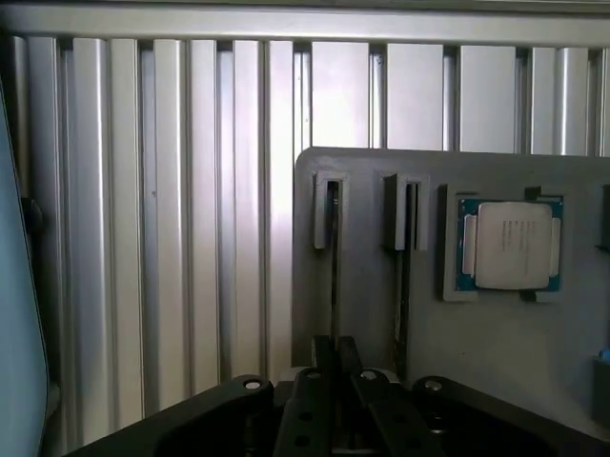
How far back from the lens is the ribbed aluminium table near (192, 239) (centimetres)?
19.5

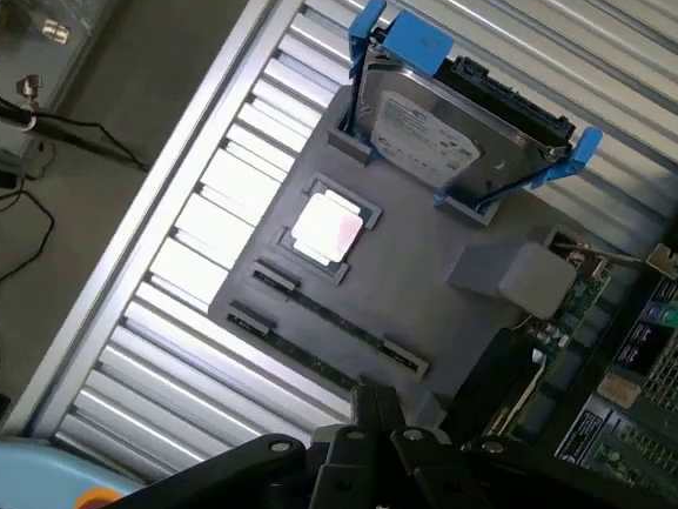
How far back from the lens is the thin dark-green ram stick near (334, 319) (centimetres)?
34.8

